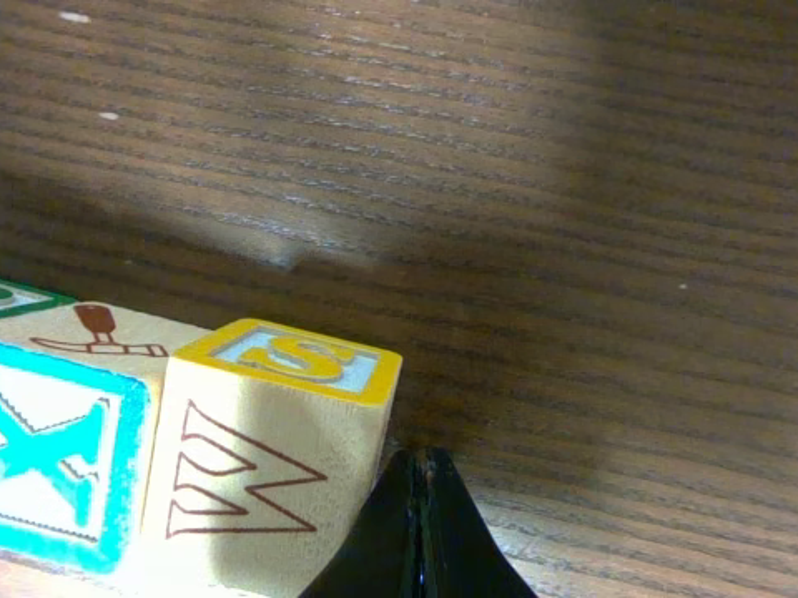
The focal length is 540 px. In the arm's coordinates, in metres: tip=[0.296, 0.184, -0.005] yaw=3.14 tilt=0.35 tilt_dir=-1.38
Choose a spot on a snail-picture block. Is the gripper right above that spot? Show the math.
Snail-picture block: at (50, 374)
Going straight down, the gripper lands at: (407, 478)
Error right in the image ≈ -0.047 m
Error up in the image ≈ 0.026 m
Image right, in the arm's axes = (cos(yaw), sin(yaw)) = (cos(3.14), sin(3.14)) = (-1.000, 0.002)
Image up, in the arm's axes = (-sin(yaw), cos(yaw)) = (-0.002, -1.000)
Move = error right × image right + error up × image up = -0.047 × (-1.000, 0.002) + 0.026 × (-0.002, -1.000) = (0.047, -0.026) m
Target = tip + move = (0.296, 0.184) + (0.047, -0.026) = (0.343, 0.158) m
Length of the move = √(0.047² + (-0.026)²) = 0.054 m
Lined up (within 0.02 m)? 0.054 ≥ 0.02, so no
